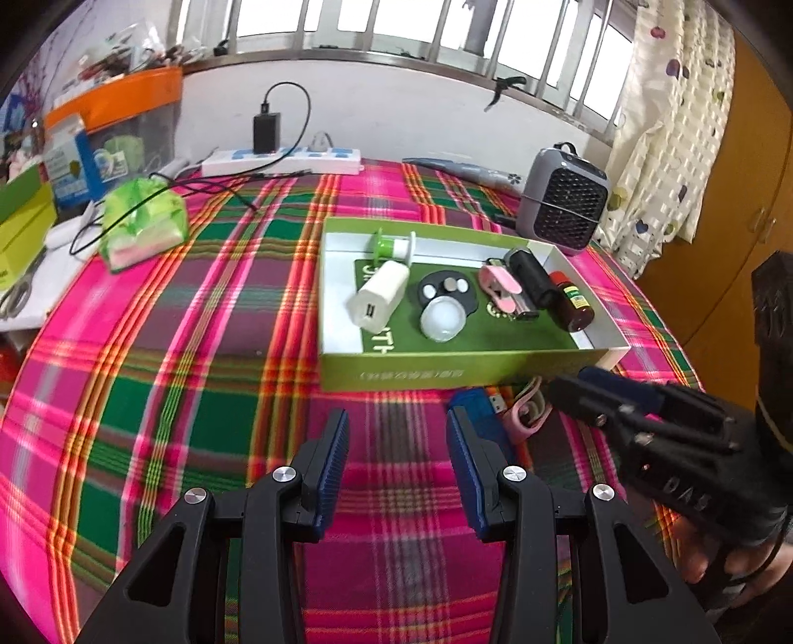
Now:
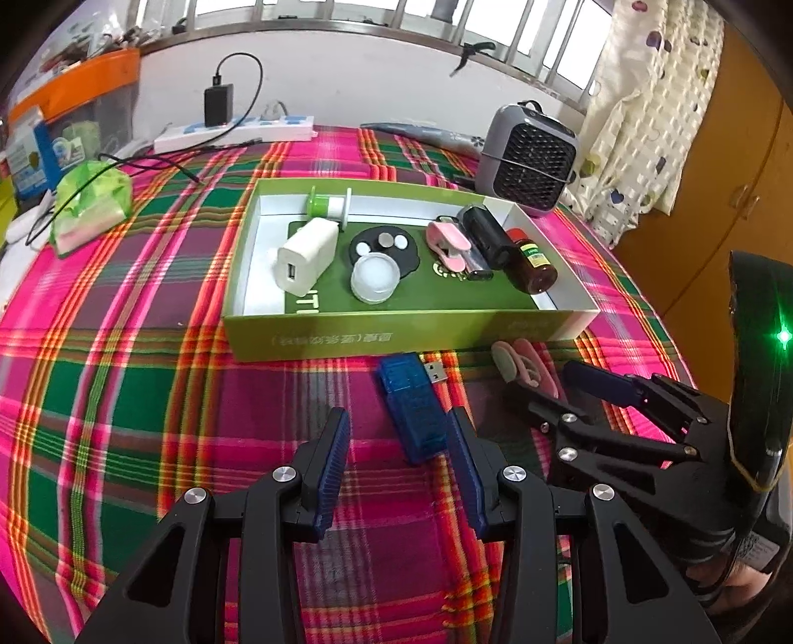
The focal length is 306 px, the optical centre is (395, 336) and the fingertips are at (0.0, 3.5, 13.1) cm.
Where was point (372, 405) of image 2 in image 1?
[443, 431]
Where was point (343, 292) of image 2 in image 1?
[413, 330]
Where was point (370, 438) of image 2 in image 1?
[444, 459]
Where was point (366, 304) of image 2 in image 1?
[435, 343]
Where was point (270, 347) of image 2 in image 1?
[359, 381]
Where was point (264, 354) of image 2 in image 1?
[351, 386]
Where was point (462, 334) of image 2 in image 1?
[518, 371]
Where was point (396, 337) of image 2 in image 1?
[466, 374]
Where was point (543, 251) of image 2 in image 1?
[583, 293]
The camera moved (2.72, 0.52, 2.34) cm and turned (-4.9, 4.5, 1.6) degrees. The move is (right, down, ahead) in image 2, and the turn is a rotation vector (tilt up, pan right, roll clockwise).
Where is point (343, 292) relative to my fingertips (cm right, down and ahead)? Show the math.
Match in image 1: (413, 330)
Lens distortion: small
Without the rotation = (413, 330) rotated by (4.9, -4.5, -1.6) degrees = (388, 304)
Disparity in x = 388 - 343 = 45 px
Pixels from centre = 388 - 395 = -7 px
Depth = (focal length · move right - pixels from centre · move ahead) / disparity = (306 · 2.72 - (-7) · 2.34) / 45 = (832.32 - (-16.38)) / 45 = 848.7 / 45 = 18.9 cm
Right of the camera = (x - centre x) · depth / focal length = (343 - 395) · 18.9 / 306 = -3.2 cm
Down from the camera = (y - centre y) · depth / focal length = (292 - 336) · 18.9 / 306 = -2.7 cm
Offset = (right, down, depth) - fingertips = (-3.2, -2.7, 18.9) - (0.0, 3.5, 13.1) = (-3.2, -6.2, 5.8) cm
If I closed now, would that point be between the fingertips? no
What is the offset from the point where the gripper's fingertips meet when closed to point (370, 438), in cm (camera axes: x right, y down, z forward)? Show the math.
Match in image 1: (444, 459)
Lens distortion: too large to triangulate
Depth by eye ≈ 13.6 cm
Right of the camera ≈ -1.2 cm
Down from the camera ≈ 4.7 cm
Offset = (right, down, depth) - fingertips = (-1.2, 4.7, 13.6) - (0.0, 3.5, 13.1) = (-1.2, 1.2, 0.5) cm
If I closed now, would that point be between the fingertips? maybe
